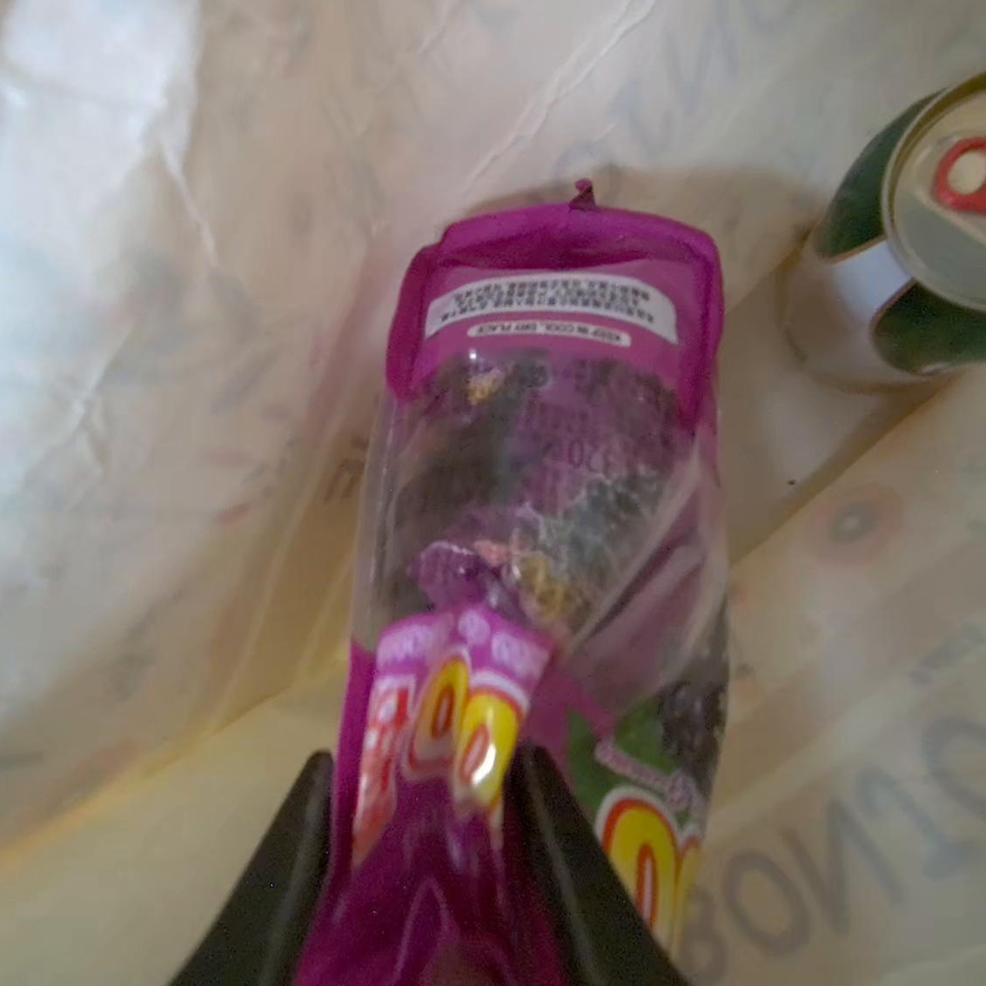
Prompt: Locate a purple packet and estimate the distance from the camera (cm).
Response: x=546, y=447, 9.8cm

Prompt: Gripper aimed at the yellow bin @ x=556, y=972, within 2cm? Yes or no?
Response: No yellow bin in view, so I can't say.

